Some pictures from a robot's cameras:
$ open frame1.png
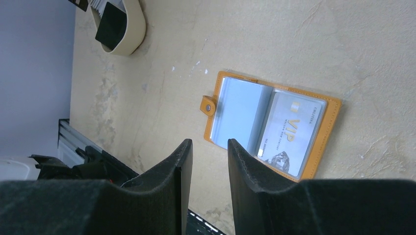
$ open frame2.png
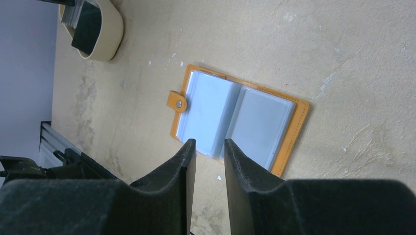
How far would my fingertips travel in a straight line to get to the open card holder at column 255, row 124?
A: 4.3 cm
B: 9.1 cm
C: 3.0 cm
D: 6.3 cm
B
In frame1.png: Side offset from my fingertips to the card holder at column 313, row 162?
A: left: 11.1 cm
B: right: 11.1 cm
B
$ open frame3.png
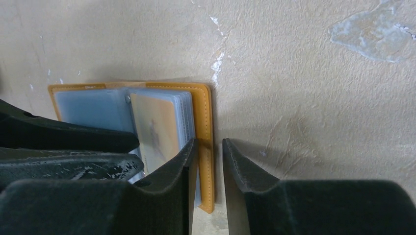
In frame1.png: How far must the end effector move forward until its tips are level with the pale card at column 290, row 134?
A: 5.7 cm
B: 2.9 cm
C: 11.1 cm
A
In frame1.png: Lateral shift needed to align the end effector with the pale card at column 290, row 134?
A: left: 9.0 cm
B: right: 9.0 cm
B
